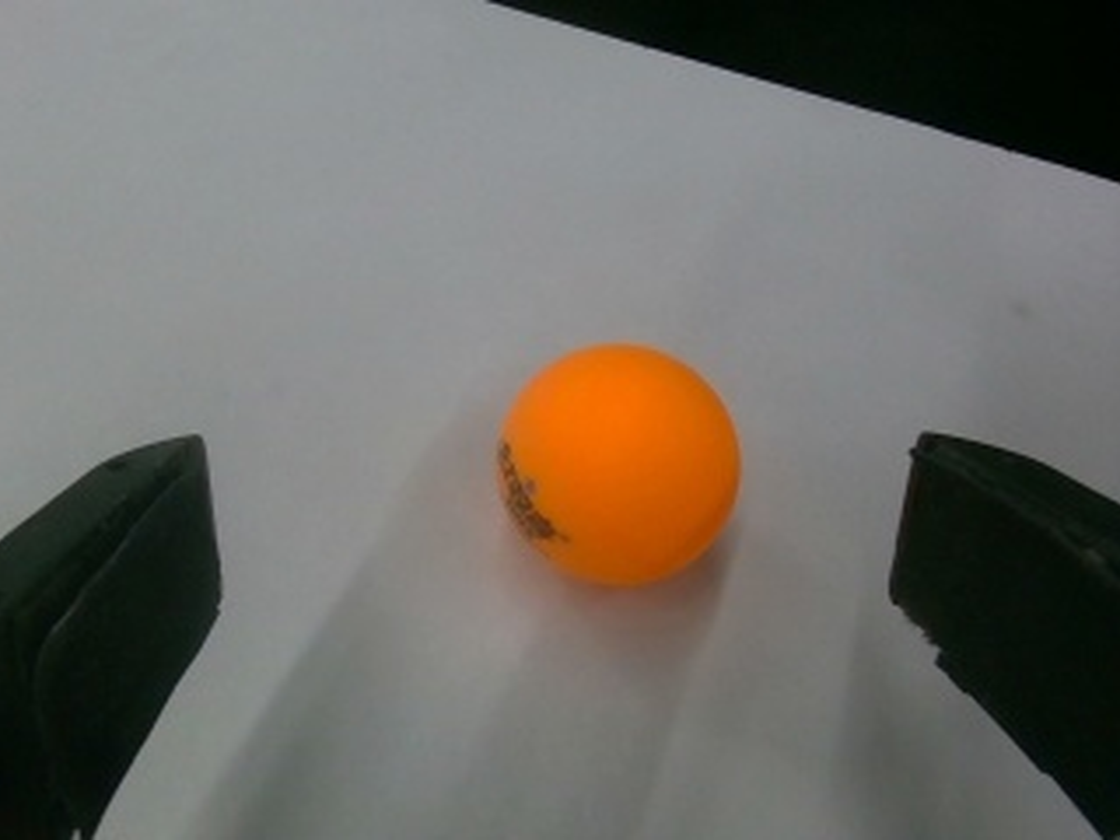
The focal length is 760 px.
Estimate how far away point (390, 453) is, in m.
0.154
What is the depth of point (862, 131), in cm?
25.2
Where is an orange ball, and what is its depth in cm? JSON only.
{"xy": [617, 467], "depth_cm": 11.2}
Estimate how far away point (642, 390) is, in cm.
11.6
